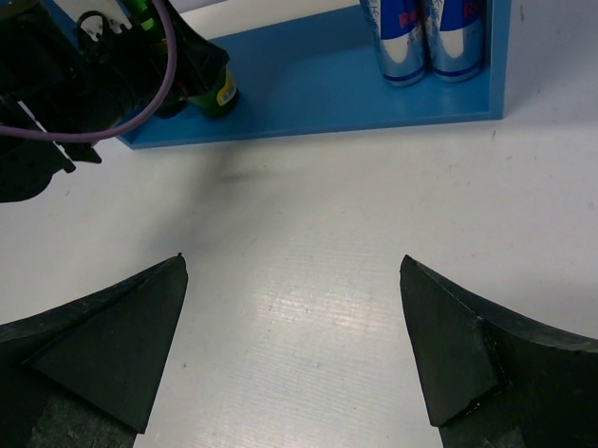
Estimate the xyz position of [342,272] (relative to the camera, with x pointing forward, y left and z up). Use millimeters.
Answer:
(349, -40, -45)

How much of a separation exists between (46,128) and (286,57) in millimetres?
305

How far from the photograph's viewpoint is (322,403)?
309 mm

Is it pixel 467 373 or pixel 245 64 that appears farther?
pixel 245 64

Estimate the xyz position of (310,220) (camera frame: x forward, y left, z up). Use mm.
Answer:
(387, -12, 3)

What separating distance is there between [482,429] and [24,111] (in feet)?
1.220

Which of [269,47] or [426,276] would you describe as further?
[269,47]

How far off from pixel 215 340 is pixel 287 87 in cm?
31.4

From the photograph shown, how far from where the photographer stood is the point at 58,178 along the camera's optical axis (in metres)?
0.631

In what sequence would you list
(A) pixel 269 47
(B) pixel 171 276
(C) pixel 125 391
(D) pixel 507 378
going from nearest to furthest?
(D) pixel 507 378 → (C) pixel 125 391 → (B) pixel 171 276 → (A) pixel 269 47

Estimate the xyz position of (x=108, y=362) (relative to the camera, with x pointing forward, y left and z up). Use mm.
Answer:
(94, 48, -35)

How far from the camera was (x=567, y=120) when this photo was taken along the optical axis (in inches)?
12.59

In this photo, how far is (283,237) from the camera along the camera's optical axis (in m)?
0.393

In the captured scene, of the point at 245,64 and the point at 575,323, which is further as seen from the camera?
the point at 245,64

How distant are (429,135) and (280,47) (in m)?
0.265

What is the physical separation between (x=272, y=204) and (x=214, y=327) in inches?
5.65

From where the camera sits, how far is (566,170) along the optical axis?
30.4 cm

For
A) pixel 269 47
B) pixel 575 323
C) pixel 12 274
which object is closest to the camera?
pixel 575 323

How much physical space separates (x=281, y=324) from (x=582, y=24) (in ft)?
1.337

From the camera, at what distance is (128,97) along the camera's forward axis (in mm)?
366

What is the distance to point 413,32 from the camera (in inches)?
13.27

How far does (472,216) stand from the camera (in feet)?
1.050

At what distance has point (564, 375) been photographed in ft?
0.176
